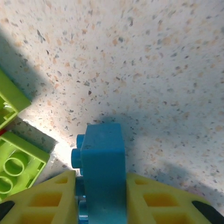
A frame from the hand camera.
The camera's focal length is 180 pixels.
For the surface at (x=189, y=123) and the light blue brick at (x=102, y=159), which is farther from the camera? The surface at (x=189, y=123), by depth.
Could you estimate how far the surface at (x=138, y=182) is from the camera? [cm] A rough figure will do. It's about 8 centimetres away.
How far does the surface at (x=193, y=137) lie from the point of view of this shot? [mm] Roughly 124 millimetres.
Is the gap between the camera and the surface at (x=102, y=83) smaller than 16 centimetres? yes
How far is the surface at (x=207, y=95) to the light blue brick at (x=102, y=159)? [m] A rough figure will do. approx 0.08 metres
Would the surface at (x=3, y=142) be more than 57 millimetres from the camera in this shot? yes
